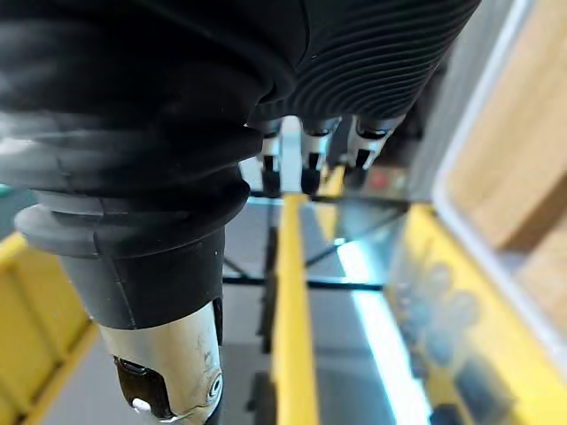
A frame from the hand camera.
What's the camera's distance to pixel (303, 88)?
The range from the camera to pixel (303, 88) is 3.3 inches.
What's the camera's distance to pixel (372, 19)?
The range from the camera to pixel (372, 19) is 2.4 inches.
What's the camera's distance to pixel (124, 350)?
The range from the camera to pixel (124, 350) is 3.0 inches.
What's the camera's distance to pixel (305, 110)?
The range from the camera to pixel (305, 110) is 3.6 inches.
